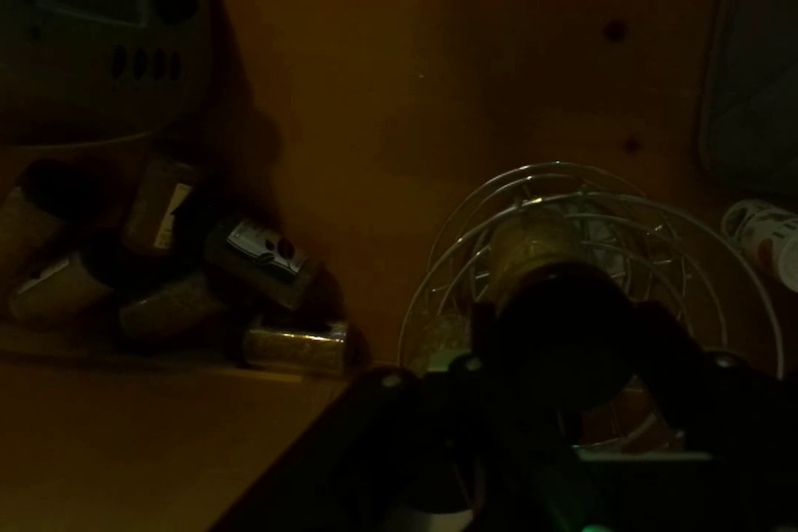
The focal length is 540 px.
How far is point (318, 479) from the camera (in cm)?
8.8
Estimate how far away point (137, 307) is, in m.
0.399
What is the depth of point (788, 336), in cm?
42.1
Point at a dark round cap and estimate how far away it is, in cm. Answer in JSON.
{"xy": [58, 189], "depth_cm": 38.2}
